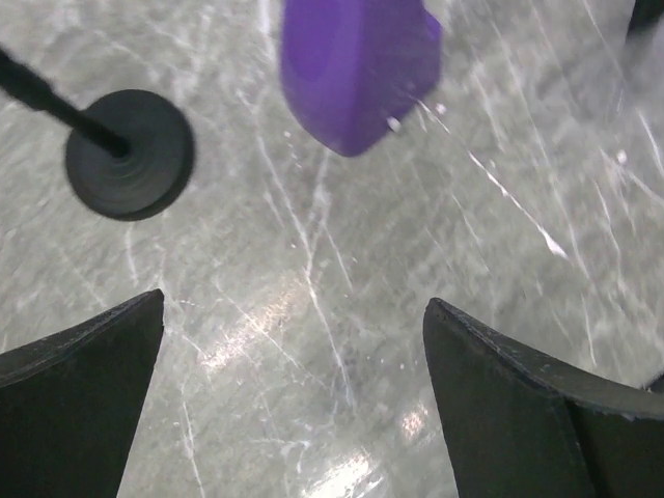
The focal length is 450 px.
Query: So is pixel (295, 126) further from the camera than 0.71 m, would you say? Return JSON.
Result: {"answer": false}
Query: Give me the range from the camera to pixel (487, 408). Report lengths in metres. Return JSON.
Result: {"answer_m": 0.099}
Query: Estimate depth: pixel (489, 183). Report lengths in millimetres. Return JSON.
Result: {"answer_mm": 360}
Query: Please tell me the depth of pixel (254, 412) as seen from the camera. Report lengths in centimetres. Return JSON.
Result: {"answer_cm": 34.6}
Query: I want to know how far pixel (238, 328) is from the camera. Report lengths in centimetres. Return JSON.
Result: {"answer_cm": 35.6}
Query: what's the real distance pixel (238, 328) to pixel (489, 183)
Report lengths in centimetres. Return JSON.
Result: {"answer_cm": 23.1}
